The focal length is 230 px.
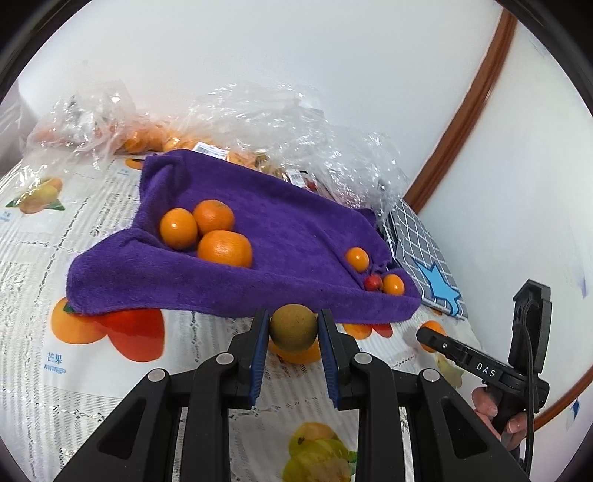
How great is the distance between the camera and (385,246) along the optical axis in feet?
1.152

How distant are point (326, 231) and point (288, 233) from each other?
8.6 centimetres

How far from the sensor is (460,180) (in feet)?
1.848

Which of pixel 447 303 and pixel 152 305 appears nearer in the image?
pixel 152 305

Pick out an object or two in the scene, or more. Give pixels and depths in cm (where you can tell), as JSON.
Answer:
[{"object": "round green-brown fruit", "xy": [293, 327], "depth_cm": 10.8}, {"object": "purple towel", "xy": [281, 229], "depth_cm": 29.0}, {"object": "desk", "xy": [33, 333]}]

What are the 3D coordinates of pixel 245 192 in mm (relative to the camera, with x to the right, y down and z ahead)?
(-67, -91, 311)

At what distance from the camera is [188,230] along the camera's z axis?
17.2 cm

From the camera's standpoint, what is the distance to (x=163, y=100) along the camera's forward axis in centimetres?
29.9

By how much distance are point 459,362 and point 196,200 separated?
1.068ft

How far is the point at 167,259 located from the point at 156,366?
0.067 meters

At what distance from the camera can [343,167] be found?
0.433 meters

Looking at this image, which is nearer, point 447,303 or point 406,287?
point 406,287

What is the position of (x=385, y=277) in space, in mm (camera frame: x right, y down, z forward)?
(129, 29, 298)

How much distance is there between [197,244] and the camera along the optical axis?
194 mm

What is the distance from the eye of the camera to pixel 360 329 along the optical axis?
0.743ft

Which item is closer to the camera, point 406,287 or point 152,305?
point 152,305

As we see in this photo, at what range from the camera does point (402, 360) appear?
0.216 meters

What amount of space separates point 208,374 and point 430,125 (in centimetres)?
79.9
